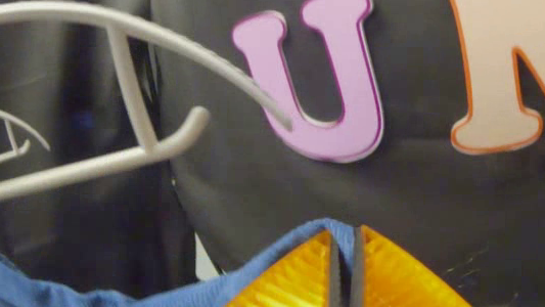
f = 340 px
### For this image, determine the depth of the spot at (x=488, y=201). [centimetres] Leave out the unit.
37.4

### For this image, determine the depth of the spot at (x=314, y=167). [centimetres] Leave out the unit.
56.6

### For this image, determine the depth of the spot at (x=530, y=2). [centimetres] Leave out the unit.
22.7

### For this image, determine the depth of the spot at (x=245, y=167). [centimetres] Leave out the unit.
69.5

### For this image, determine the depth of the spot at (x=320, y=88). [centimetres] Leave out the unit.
48.9

